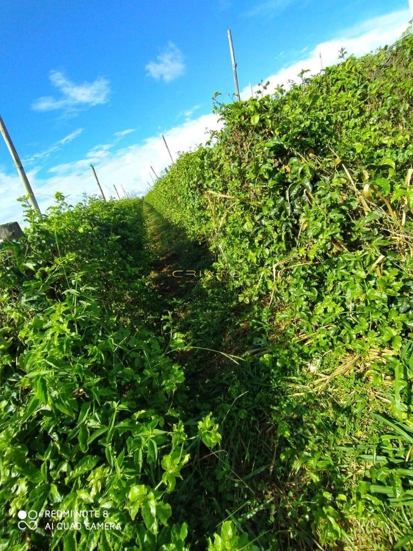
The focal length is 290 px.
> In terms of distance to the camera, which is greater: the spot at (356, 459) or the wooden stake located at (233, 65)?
the wooden stake located at (233, 65)
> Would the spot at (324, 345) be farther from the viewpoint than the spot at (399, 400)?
yes
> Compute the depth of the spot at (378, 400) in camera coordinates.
27.1 in
